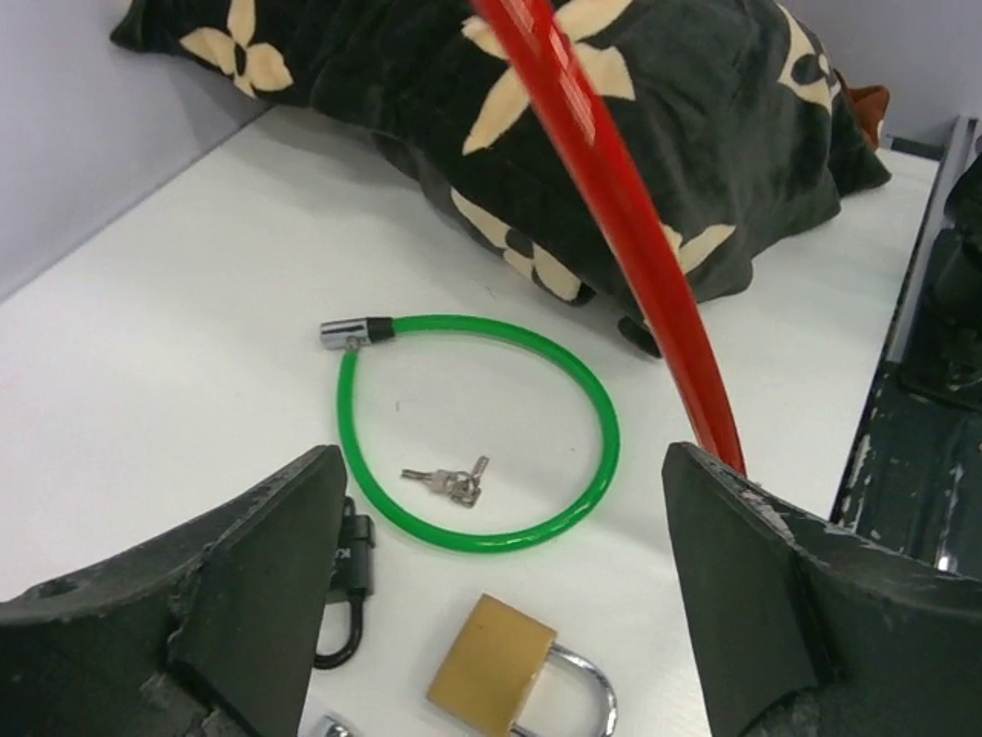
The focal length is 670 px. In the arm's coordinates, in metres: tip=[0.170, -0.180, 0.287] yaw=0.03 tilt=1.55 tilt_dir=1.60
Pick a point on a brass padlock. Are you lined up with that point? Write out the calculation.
Brass padlock: at (504, 645)
Going straight down, the gripper lands at: (538, 715)
Gap right in the image ≈ -0.018 m
Gap up in the image ≈ 0.035 m
Image right, in the arm's axes = (cos(yaw), sin(yaw)) = (cos(0.03), sin(0.03)) = (1.000, 0.030)
Image up, in the arm's axes = (-sin(yaw), cos(yaw)) = (-0.030, 1.000)
Move = gap right × image right + gap up × image up = -0.018 × (1.000, 0.030) + 0.035 × (-0.030, 1.000) = (-0.019, 0.034) m
New position = tip + move = (0.170, -0.180) + (-0.019, 0.034) = (0.151, -0.146) m
Length of the move = √((-0.019)² + 0.034²) = 0.039 m
Lined up (within 0.02 m)? 0.039 ≥ 0.02, so no
